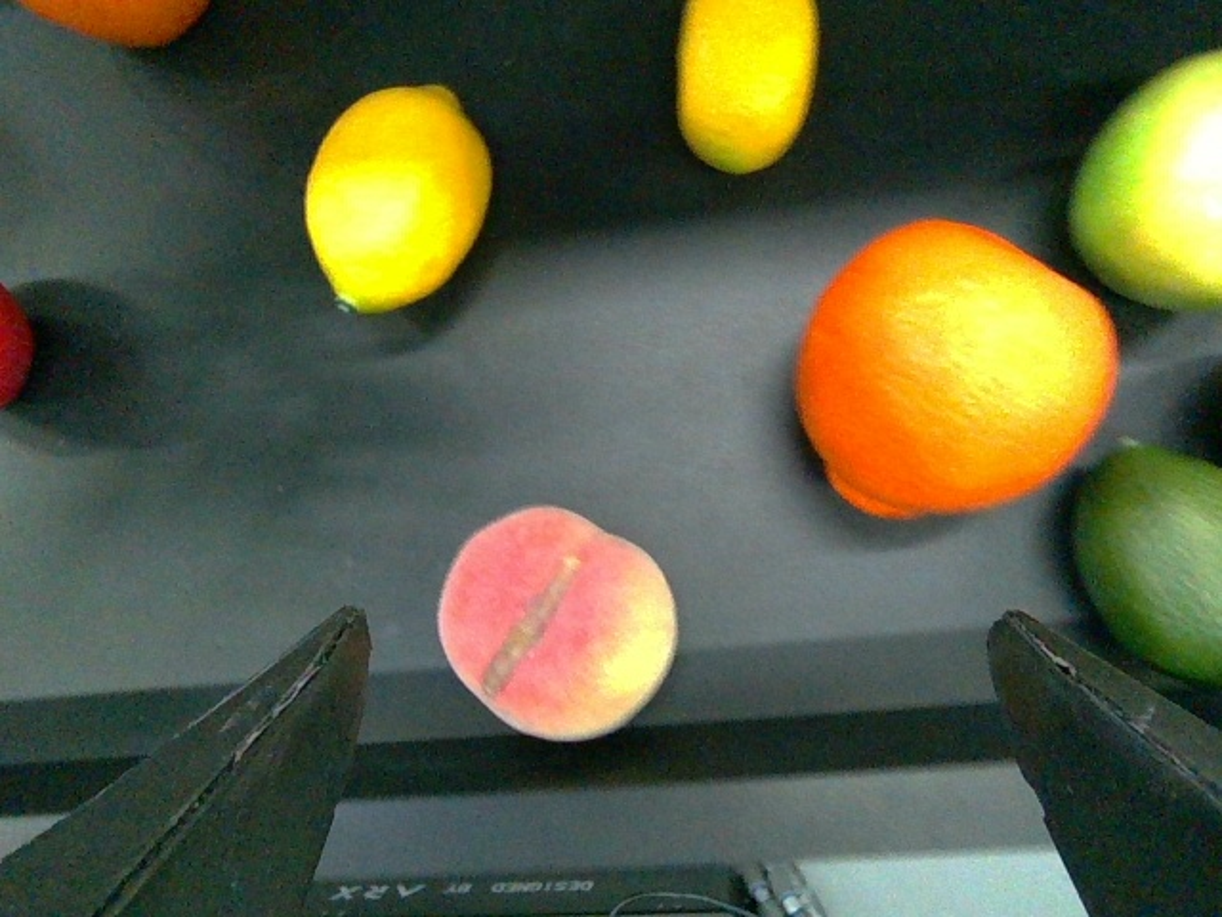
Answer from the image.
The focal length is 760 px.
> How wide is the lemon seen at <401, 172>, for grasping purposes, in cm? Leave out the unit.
8.1
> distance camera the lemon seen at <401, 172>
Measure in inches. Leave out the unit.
11.3
